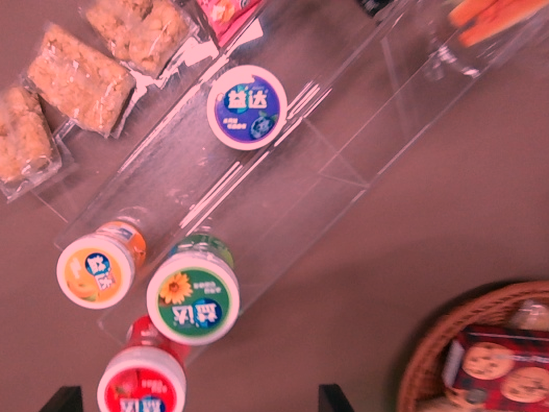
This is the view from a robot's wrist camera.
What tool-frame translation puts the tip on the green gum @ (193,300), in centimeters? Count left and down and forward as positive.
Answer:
(+1.2, -1.3, +8.5)
